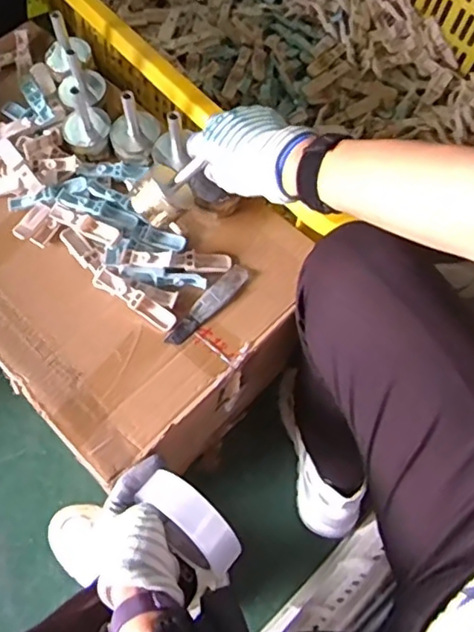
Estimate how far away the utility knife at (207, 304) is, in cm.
65.4
